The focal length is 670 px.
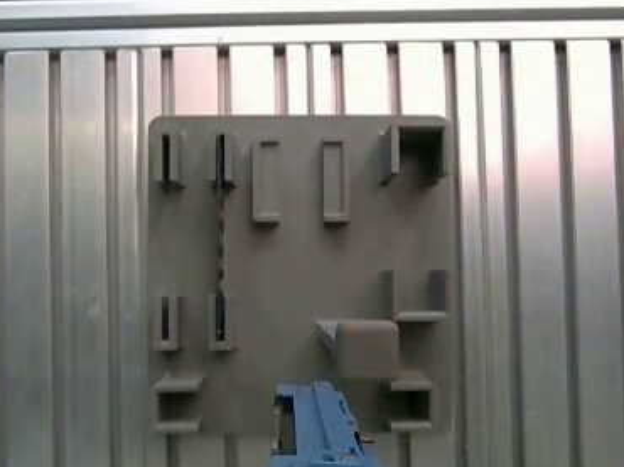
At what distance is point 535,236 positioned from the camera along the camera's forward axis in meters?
0.47

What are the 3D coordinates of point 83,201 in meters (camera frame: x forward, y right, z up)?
(0.455, -0.157, 0.022)

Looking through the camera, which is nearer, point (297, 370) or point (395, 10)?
point (297, 370)

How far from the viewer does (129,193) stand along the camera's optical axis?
45.7 centimetres

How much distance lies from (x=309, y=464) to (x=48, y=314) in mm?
358

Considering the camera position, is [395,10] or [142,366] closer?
[142,366]

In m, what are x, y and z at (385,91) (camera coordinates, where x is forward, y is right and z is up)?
(0.474, 0.051, 0.098)

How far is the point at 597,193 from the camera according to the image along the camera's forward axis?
47.7 centimetres

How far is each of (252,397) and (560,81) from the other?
1.015 ft

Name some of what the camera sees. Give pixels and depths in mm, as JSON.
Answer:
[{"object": "holder", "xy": [299, 273], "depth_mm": 451}]

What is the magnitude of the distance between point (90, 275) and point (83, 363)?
6.0 centimetres

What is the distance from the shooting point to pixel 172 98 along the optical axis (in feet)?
1.53

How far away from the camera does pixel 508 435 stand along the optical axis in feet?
1.51

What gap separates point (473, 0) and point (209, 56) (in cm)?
18.9

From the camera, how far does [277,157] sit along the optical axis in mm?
451

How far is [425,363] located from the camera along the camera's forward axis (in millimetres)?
451

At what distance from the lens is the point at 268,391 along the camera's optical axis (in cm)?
44.5
